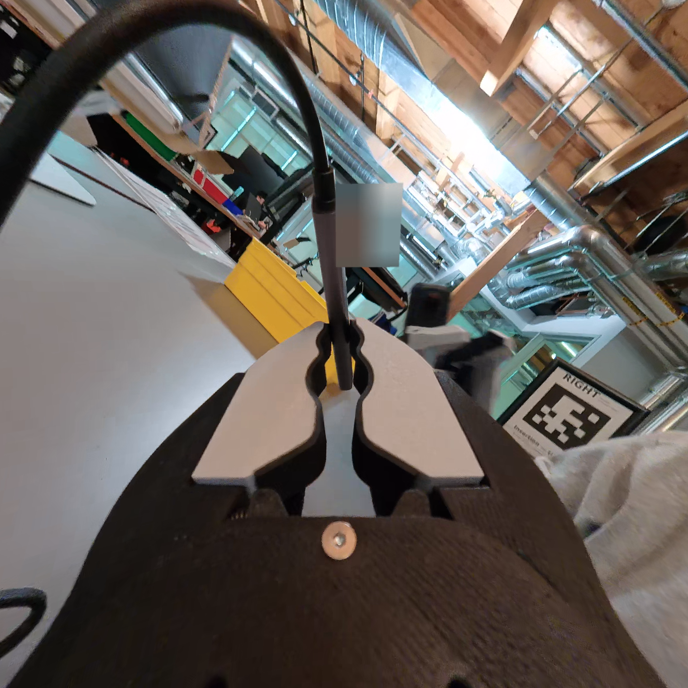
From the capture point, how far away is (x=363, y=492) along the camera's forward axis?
31.0cm

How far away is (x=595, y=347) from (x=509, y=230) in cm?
166.1

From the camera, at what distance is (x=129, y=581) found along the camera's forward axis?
48 millimetres

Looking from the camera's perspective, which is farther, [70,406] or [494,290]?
[494,290]

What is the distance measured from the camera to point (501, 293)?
4.071 m

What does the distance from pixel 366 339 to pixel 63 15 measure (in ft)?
1.112

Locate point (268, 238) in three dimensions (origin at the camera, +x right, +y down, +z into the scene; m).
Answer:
(-0.358, -0.501, 1.375)

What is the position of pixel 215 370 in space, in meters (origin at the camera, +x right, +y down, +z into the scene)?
(-0.122, 0.025, 0.274)

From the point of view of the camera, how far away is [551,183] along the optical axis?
94.26 inches

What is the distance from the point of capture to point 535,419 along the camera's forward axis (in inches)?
33.91

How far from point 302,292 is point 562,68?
3.441 metres

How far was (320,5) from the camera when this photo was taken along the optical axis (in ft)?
8.467

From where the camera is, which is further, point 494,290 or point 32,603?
point 494,290

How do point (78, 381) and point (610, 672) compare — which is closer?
point (610, 672)

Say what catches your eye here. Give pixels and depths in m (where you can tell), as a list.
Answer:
- matt black rubbery cable [156,15]
- yellow bin [273,294]: 0.507 m
- hub [332,297]: 0.116 m

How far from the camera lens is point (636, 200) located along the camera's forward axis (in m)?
2.655

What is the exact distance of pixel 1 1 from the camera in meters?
2.343

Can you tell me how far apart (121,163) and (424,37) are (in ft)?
8.424
